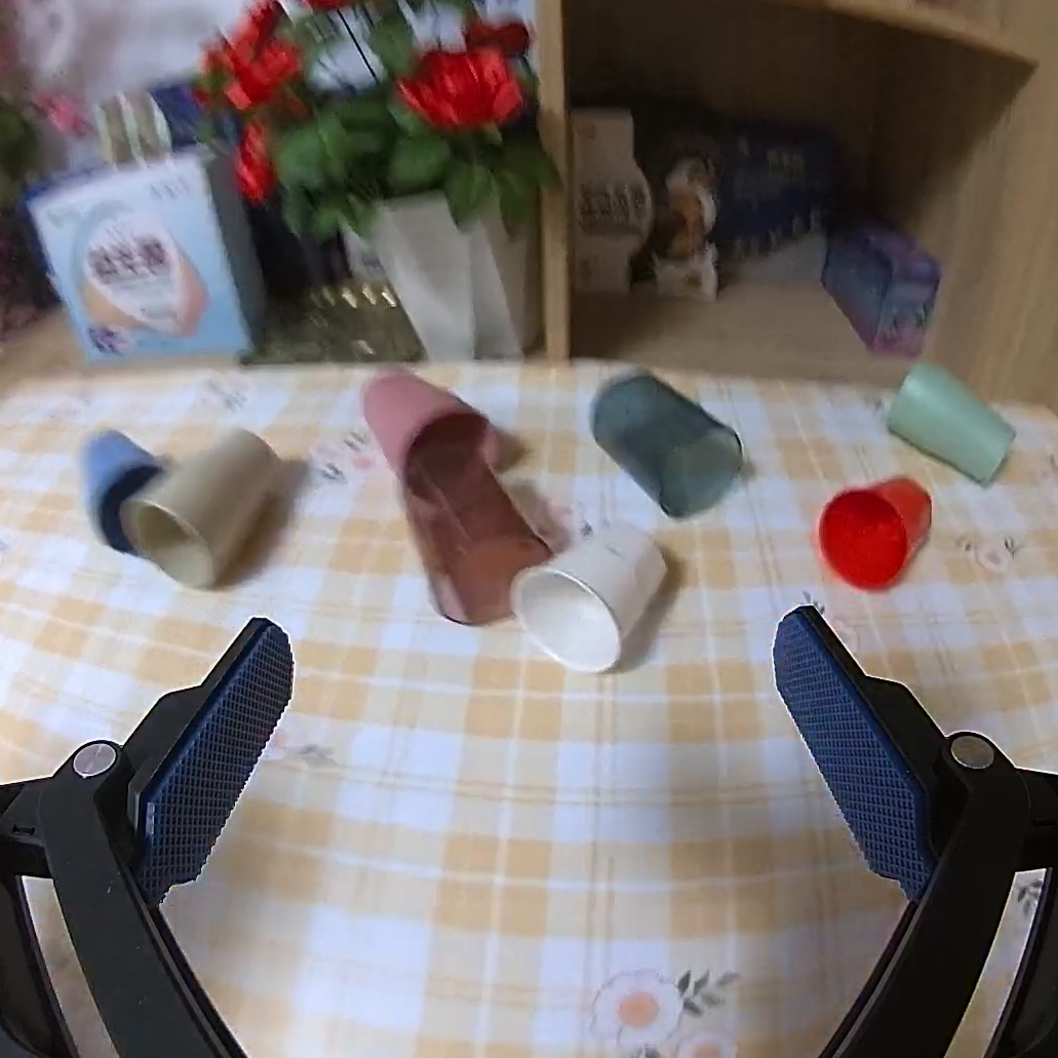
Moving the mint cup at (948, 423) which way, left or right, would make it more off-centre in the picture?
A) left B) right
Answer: B
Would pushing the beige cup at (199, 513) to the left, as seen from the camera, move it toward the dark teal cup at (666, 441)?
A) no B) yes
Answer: A
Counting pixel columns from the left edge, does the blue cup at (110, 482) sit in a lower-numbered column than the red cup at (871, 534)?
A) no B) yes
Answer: B
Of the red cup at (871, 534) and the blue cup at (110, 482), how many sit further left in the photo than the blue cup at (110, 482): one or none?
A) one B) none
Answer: B
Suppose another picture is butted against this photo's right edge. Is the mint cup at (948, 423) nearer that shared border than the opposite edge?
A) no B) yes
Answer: B
